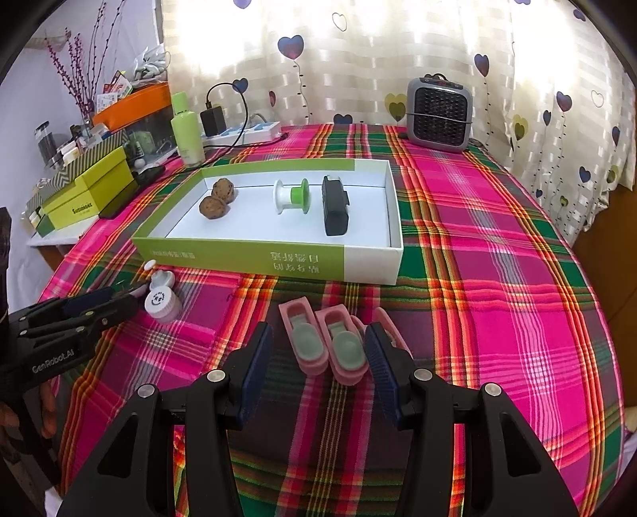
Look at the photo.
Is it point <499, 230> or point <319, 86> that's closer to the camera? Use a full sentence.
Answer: Between point <319, 86> and point <499, 230>, the nearer to the camera turns out to be point <499, 230>.
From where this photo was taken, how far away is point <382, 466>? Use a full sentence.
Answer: The image puts point <382, 466> at a depth of 90 mm.
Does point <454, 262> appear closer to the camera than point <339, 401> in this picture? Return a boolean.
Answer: False
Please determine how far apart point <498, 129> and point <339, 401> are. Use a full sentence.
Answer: The distance from point <498, 129> to point <339, 401> is 658 mm.
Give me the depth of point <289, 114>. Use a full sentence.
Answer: Measured from the camera, point <289, 114> is 518 mm away.
